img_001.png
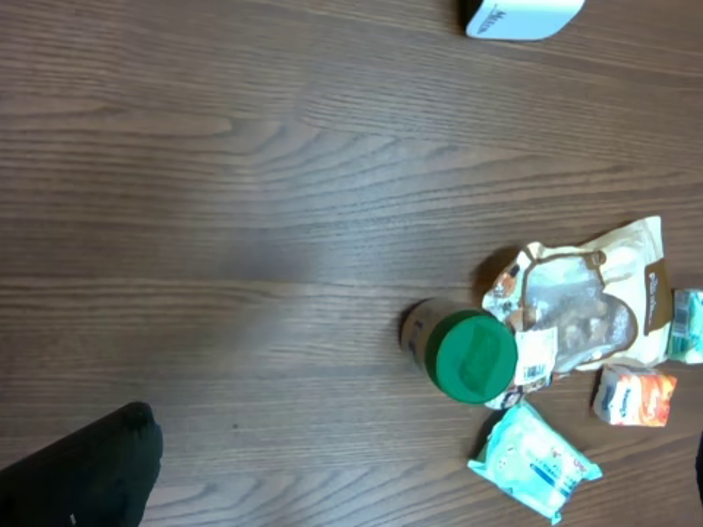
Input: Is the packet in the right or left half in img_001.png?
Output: right
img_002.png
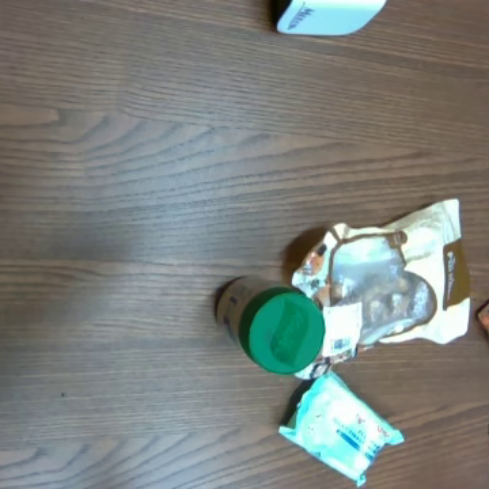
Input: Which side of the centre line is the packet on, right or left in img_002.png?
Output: right
